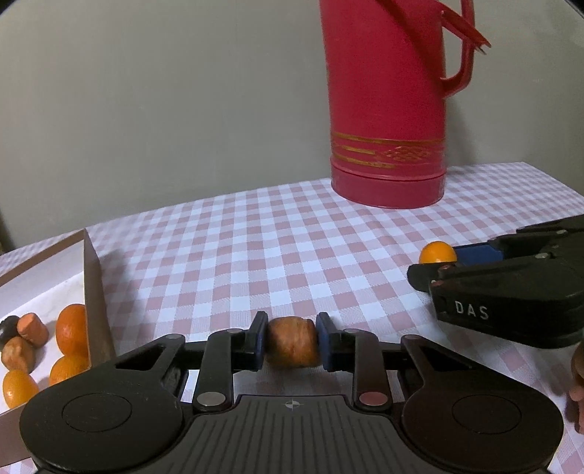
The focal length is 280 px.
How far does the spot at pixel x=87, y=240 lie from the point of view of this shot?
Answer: 22.9 cm
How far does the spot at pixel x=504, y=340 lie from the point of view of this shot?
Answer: 13.3 cm
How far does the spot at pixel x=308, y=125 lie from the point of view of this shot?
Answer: 38.5 cm
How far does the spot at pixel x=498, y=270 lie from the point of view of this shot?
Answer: 9.3 cm
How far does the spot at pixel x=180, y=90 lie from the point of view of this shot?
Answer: 33.2 cm
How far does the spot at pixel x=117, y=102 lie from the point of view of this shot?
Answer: 31.9 cm
